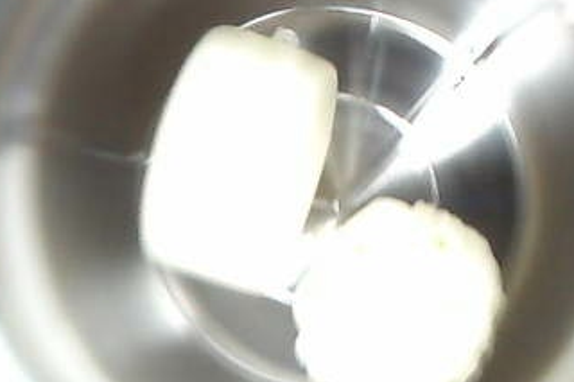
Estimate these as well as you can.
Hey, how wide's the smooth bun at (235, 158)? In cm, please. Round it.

4

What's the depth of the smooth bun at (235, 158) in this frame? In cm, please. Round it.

19

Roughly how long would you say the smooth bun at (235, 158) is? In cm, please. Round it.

6

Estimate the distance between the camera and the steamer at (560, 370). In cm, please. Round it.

18

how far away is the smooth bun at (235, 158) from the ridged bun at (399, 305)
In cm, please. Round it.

5

